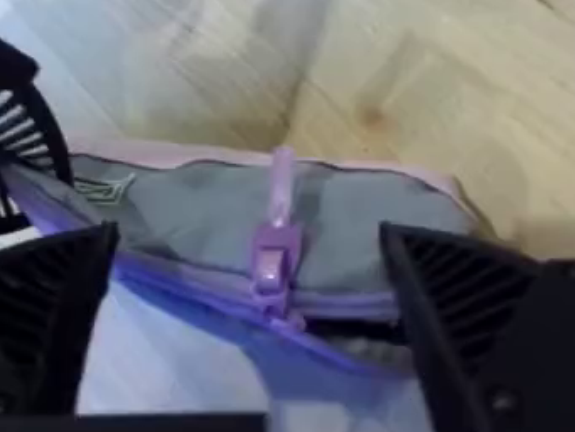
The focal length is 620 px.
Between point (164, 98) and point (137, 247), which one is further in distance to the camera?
point (164, 98)

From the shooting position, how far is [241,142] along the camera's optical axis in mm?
314

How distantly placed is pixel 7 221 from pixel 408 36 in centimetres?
19.9

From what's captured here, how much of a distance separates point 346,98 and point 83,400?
8.67 inches

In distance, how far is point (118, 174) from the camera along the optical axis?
28.0 cm

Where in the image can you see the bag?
(186, 208)

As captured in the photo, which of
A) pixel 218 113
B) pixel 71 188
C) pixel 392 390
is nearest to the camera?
pixel 71 188

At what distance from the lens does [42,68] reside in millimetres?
361

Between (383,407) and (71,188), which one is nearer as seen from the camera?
(71,188)

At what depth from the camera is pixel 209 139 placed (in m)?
0.321

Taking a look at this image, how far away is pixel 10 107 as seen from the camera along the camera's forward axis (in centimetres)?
24.8

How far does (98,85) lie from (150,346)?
15.1 cm

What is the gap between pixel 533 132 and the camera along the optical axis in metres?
0.268

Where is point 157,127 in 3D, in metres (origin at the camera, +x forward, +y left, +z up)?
(0.332, 0.071, 0.049)

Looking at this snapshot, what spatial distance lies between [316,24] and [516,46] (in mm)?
93

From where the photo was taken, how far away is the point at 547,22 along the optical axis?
267 millimetres

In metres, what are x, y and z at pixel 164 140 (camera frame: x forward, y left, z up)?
(0.330, 0.067, 0.041)

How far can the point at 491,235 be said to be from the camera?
0.273 metres
